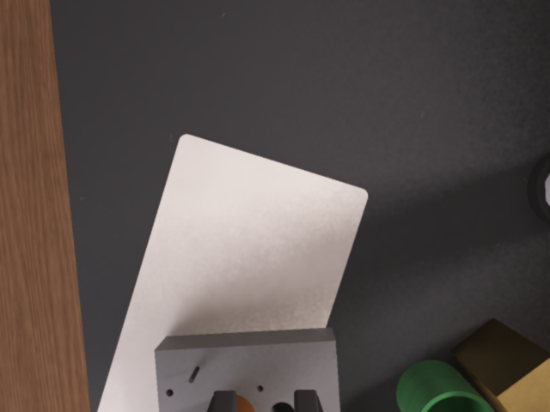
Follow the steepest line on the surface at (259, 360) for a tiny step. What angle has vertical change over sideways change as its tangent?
approximately 0°
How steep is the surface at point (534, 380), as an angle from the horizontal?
approximately 0°
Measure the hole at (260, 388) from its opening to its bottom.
approximately 1.0 centimetres
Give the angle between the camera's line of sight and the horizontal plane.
approximately 87°
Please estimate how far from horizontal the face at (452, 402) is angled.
approximately 0°
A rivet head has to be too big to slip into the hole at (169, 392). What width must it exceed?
approximately 0.8 centimetres
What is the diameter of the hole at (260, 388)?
approximately 0.7 centimetres
